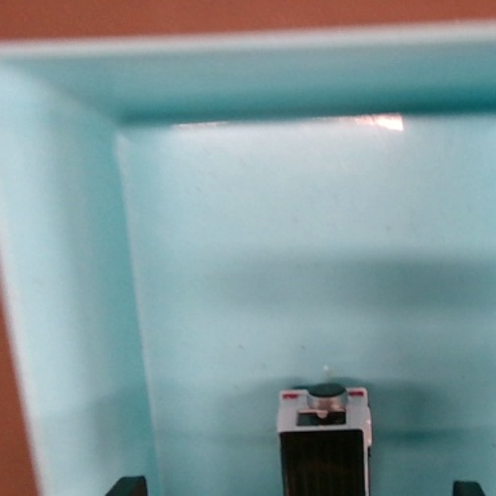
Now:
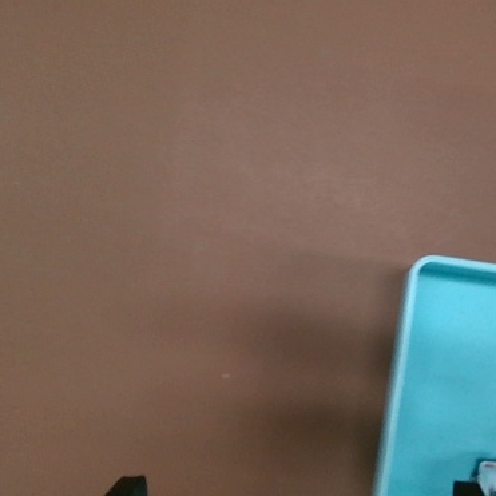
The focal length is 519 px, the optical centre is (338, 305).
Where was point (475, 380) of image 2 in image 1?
[256, 274]
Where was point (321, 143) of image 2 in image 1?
out of view
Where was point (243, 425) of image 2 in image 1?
out of view
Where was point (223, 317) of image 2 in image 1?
out of view
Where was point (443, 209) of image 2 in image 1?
[145, 9]
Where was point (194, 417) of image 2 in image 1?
out of view
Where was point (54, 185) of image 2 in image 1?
out of view
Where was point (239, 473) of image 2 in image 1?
out of view
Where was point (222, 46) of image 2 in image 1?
out of view
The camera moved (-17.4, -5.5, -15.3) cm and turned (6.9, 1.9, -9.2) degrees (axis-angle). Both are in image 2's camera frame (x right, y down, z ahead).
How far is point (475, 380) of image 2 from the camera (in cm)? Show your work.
Same point in image 1: (256, 274)
Lens distortion: small
Without the rotation = (256, 274) rotated by (-6.9, -1.9, 9.2) degrees = (239, 322)
Disparity in x = 239 - 475 = -236 px
Pixels from centre = 239 - 338 = -99 px
Depth = (focal length * move right - pixels from centre * move ahead) / disparity = (519 * (-17.4) - (-99) * (-15.3)) / (-236) = (-9030.6 - 1514.7) / (-236) = -10545.3 / (-236) = 44.7 cm
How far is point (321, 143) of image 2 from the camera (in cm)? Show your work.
Same point in image 1: out of view, so can't triangulate
Depth by eye ≈ 43.0 cm
